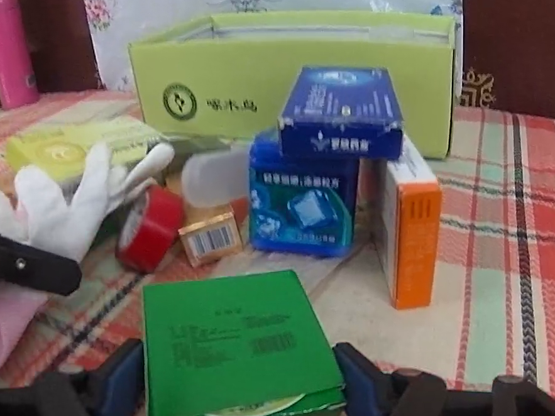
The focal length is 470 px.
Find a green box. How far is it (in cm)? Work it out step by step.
Location: (236, 344)
Edge pixels: (143, 367), (331, 348)
Apparent span = √((331 - 143)² + (367 - 348)²) = 189 px
Physical span ≈ 5.3 cm
Depth = focal length × physical span / apparent span = 470 × 5.3 / 189 = 13.2 cm
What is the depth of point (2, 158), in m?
0.446
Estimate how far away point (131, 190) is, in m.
0.257
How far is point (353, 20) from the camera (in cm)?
43.7
